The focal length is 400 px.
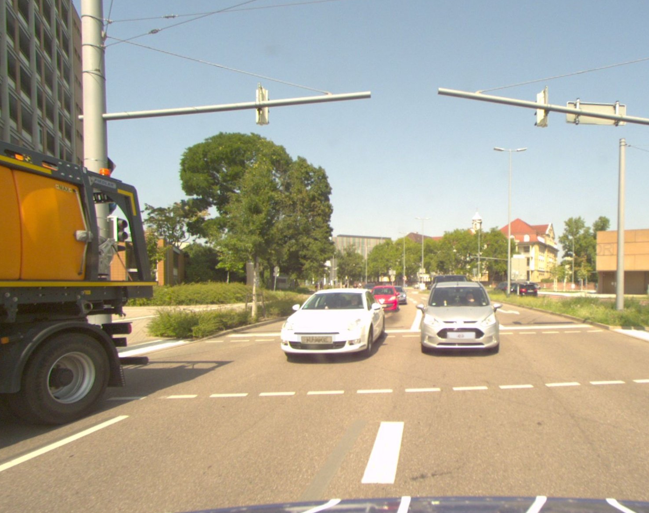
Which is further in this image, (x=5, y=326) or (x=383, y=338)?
(x=383, y=338)

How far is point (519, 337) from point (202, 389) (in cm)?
854

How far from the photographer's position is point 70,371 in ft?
17.6

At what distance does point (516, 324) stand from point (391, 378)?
30.1ft

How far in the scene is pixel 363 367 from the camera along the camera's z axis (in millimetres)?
7983

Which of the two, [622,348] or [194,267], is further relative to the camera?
[194,267]

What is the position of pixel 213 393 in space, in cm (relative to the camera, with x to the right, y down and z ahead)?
(-169, 221, 674)

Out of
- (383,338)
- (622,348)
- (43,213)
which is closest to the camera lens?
(43,213)

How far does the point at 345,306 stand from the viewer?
11237 millimetres

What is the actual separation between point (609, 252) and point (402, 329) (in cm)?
4112

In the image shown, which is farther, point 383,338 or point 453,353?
point 383,338

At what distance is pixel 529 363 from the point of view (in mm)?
7324

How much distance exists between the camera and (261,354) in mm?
10222

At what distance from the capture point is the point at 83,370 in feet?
17.8

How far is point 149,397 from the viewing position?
677cm

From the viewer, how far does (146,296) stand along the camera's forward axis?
661 cm

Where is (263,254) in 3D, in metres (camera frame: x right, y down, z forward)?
(-2.36, -0.02, 18.01)

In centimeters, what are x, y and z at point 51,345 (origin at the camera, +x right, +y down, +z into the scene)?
(-293, 102, 511)

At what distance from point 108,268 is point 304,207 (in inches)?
1632

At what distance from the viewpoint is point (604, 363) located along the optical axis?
6814mm

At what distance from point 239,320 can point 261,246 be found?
341cm

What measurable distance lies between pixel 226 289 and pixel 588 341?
24937mm

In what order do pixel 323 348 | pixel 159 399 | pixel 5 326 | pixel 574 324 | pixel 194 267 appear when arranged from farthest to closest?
pixel 194 267 > pixel 574 324 > pixel 323 348 > pixel 159 399 > pixel 5 326
